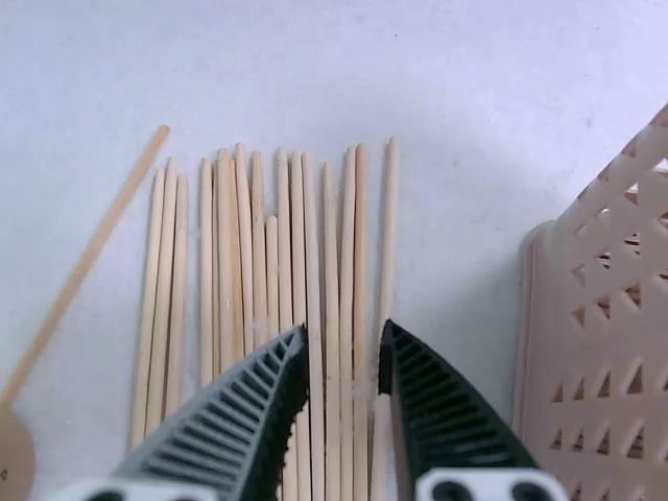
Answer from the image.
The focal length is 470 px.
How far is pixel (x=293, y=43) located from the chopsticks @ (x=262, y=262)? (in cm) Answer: Just about 11.7 centimetres.
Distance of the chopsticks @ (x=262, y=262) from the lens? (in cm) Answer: About 21.5 centimetres from the camera.
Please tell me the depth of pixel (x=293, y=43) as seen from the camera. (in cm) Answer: 24.6 centimetres, roughly.
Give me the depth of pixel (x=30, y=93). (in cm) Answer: Depth: 23.6 centimetres.
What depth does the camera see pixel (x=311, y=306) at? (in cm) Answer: It's 21.1 centimetres away.
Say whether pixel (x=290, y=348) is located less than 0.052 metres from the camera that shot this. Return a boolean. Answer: False
